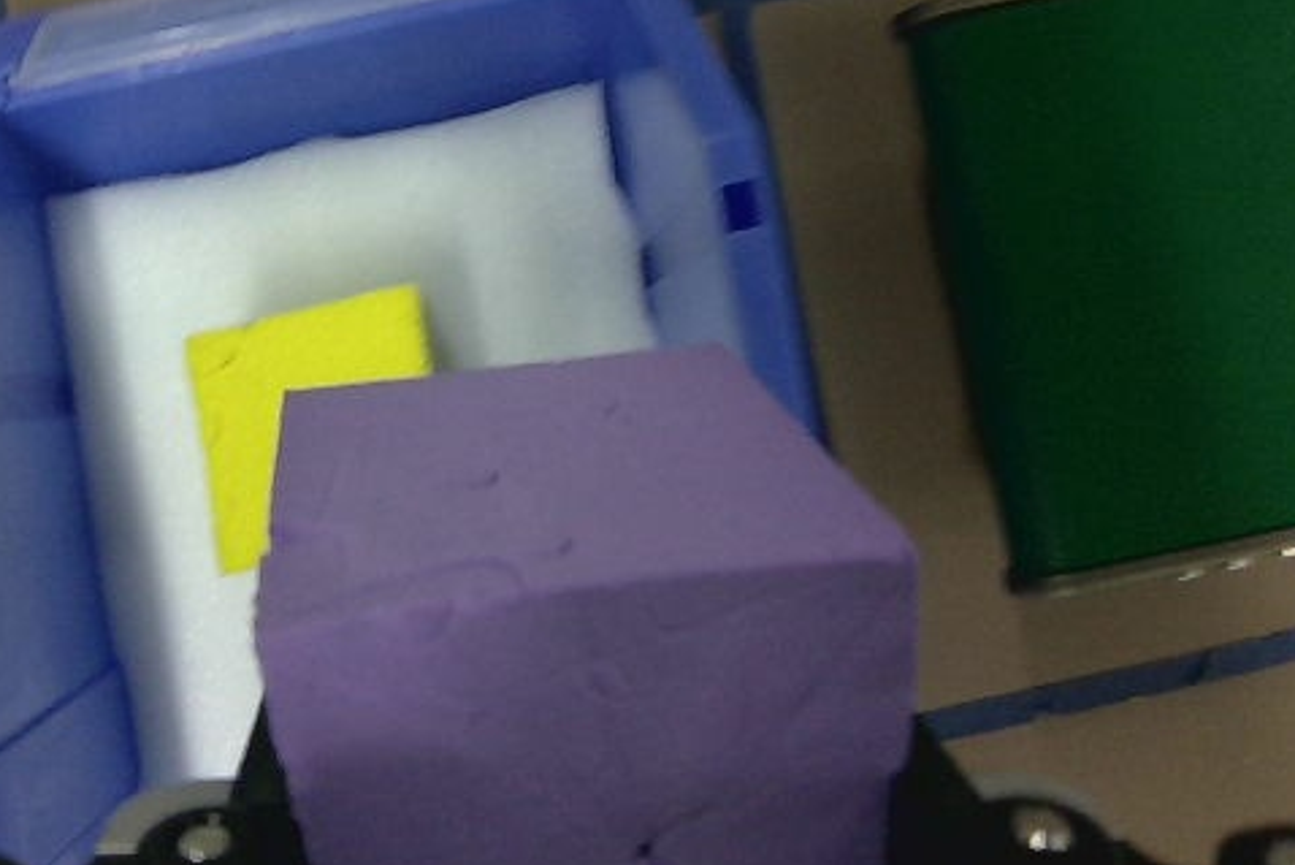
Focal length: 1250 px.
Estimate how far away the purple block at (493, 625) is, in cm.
11.0
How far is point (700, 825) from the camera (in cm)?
11.6
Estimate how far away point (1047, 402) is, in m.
0.329
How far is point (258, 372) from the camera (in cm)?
31.9
